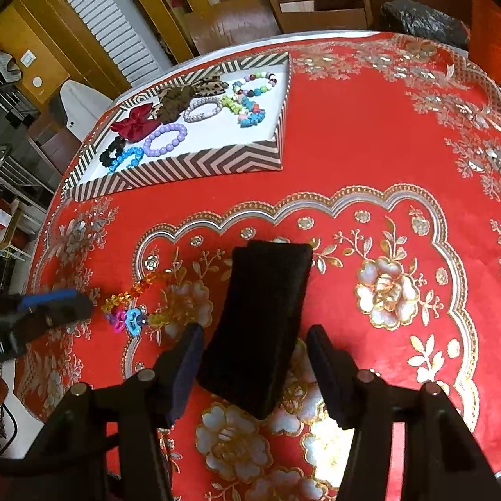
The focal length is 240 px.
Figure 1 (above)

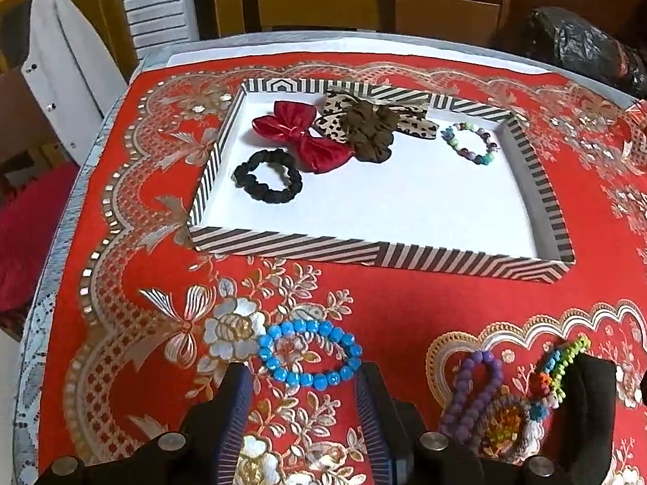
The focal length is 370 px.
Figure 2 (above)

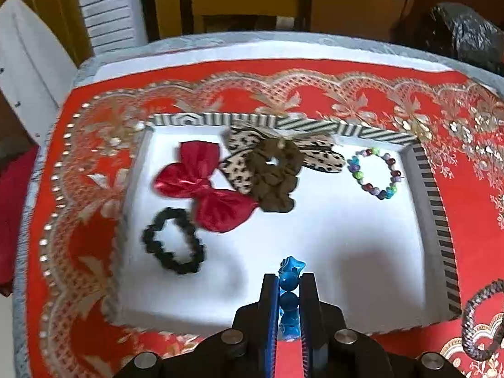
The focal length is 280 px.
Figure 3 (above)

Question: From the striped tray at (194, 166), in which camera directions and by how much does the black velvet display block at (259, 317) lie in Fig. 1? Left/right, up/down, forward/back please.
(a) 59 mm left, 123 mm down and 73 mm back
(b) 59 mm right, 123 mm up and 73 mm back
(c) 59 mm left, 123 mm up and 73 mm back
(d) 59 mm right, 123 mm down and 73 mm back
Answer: (d) 59 mm right, 123 mm down and 73 mm back

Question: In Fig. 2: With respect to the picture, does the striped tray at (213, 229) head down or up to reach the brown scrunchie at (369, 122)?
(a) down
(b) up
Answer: (b) up

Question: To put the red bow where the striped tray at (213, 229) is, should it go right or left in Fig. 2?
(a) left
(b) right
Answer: (a) left

